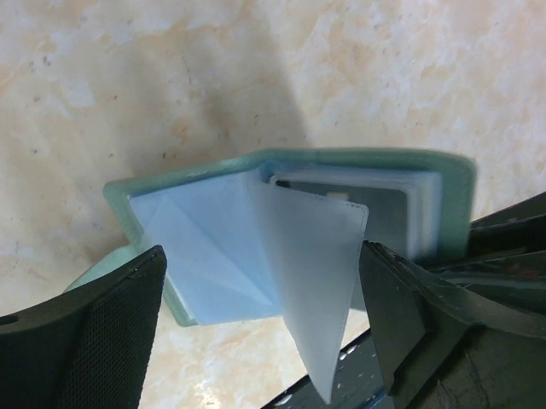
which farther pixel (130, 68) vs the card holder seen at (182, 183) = pixel (130, 68)
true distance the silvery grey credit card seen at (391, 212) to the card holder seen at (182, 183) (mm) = 88
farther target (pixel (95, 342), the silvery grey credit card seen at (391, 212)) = silvery grey credit card seen at (391, 212)
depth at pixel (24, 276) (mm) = 190
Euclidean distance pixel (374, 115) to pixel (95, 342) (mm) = 243
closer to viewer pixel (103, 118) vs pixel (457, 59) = pixel (103, 118)
